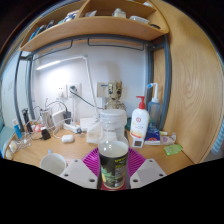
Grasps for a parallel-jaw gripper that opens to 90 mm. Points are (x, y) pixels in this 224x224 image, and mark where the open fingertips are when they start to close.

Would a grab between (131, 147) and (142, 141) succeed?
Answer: No

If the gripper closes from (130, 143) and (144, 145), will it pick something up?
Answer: Yes

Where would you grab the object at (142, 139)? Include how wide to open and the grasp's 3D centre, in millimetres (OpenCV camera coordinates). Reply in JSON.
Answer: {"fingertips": [[129, 143], [145, 145]], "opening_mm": 68, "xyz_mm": [102, 135, 330]}

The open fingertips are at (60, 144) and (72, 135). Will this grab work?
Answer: Yes

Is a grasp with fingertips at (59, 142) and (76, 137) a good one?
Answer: Yes

